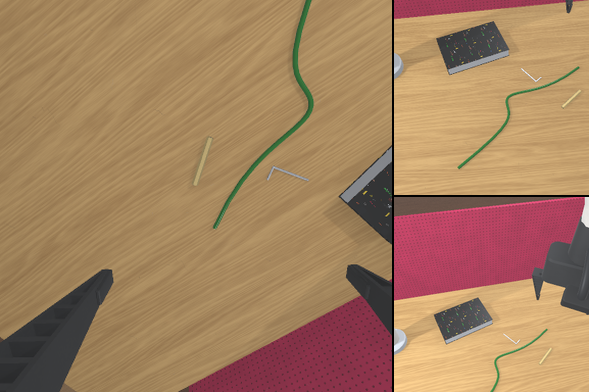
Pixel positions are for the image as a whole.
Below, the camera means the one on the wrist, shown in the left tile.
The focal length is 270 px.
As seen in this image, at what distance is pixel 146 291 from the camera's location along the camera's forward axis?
17.01 inches

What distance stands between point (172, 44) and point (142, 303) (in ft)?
1.25

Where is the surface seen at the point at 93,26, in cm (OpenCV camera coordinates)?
(-11.3, -18.9, 30.0)

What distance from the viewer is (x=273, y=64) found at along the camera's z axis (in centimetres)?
31.4

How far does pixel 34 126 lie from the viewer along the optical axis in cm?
33.8

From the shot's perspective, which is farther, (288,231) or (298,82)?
(288,231)

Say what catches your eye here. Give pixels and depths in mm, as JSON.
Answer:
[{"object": "hex key", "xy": [286, 172], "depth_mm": 361}]

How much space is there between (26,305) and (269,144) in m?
0.45

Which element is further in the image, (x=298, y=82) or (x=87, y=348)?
(x=87, y=348)

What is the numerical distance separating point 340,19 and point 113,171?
0.33 m

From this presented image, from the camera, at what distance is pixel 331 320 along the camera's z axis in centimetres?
69.9

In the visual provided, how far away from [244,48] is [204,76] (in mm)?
55

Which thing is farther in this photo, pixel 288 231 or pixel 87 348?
pixel 87 348

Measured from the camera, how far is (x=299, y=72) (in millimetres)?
313

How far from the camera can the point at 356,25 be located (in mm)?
299

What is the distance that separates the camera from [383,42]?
1.003ft

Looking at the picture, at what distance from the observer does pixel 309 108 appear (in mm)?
327

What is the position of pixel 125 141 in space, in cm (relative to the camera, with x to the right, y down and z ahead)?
(-9.1, -7.0, 34.6)
